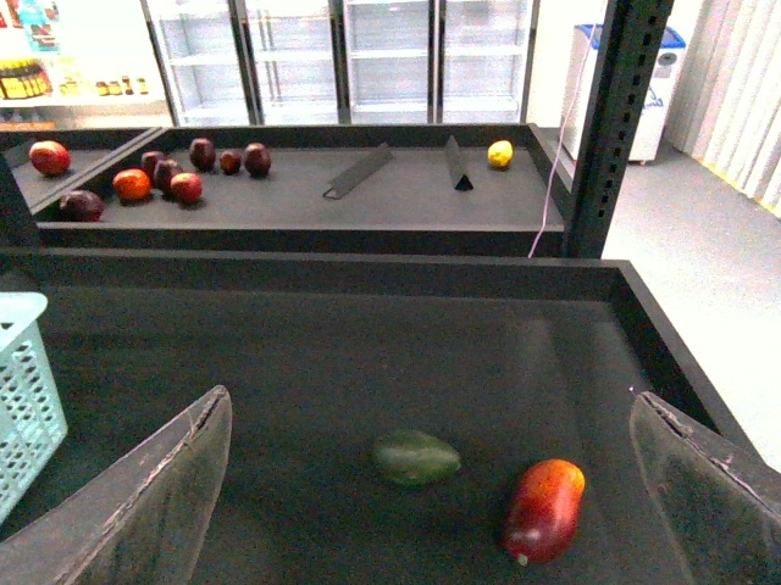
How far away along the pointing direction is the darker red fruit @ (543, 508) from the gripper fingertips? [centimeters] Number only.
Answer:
22.2
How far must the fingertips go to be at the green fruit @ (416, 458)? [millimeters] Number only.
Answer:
441
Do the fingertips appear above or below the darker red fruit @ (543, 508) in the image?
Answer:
above
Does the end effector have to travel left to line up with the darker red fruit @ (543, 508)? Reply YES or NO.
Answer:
NO
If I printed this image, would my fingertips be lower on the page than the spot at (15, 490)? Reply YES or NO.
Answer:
NO
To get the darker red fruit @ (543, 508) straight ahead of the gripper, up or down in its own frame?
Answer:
down
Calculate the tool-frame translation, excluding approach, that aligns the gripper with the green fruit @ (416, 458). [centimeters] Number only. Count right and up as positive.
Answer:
1.8, -33.6
